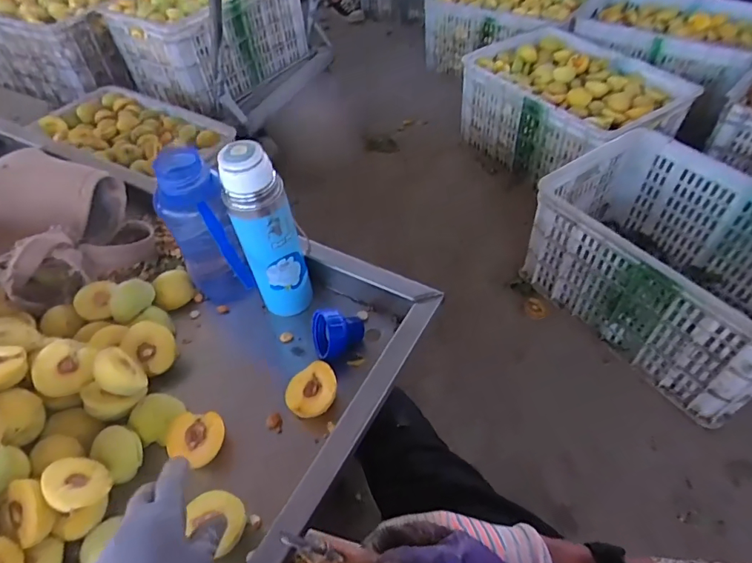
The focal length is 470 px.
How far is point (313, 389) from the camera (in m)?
0.522
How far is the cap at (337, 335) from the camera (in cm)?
57.5
